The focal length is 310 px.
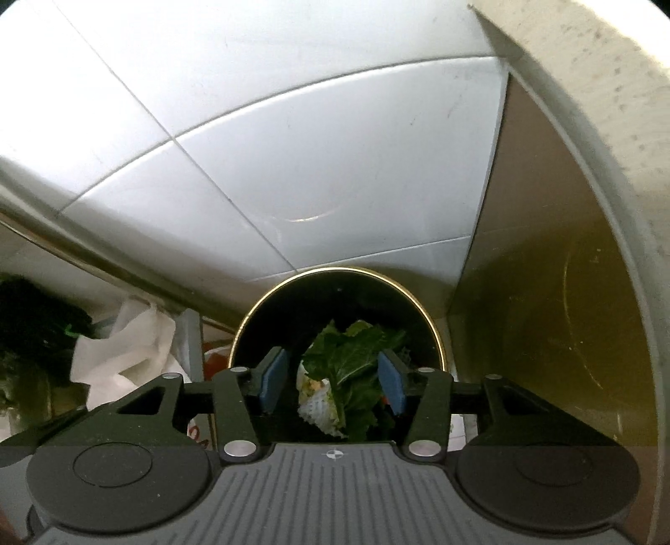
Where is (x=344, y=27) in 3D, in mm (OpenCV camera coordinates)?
(4, -135, 123)

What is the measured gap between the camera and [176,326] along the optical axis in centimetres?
36.6

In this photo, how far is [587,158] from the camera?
92 mm

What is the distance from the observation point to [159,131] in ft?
0.554

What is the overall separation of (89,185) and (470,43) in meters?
0.300

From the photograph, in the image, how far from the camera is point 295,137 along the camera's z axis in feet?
0.648

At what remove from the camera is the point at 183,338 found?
362 millimetres

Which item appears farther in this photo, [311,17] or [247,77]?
[247,77]

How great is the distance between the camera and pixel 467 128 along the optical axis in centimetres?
19.4

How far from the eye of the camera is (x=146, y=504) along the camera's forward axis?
1.38 inches

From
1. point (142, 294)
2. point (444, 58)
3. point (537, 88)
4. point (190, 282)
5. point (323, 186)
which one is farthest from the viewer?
point (190, 282)

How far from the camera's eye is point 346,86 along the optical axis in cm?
16.1

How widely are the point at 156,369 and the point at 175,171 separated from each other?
24.8 cm

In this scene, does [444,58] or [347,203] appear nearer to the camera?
[444,58]

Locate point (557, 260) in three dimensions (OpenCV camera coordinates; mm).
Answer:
(129, -14, 149)

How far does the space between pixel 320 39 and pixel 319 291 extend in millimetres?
270

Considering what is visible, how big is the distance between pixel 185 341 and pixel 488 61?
0.418 meters

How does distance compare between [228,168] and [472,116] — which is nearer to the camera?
[472,116]

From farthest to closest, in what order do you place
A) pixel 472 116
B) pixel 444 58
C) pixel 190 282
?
pixel 190 282
pixel 472 116
pixel 444 58

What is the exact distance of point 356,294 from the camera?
0.364 m

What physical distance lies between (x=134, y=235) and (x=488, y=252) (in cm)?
36.9

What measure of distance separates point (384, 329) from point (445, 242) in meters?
0.131

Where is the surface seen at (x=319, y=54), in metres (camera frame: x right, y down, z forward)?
(-0.009, -0.127, 0.139)
